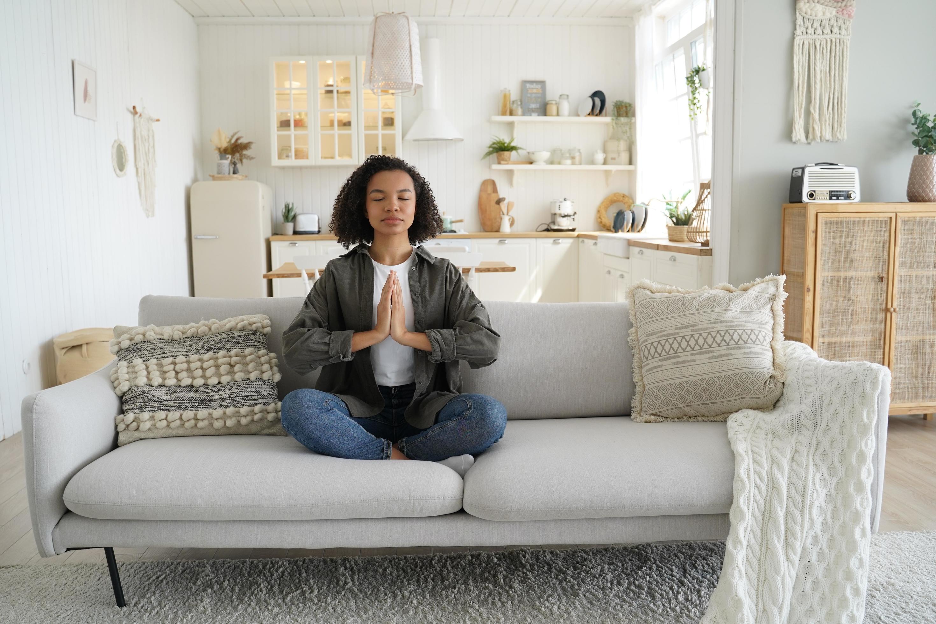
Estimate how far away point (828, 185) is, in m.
3.451
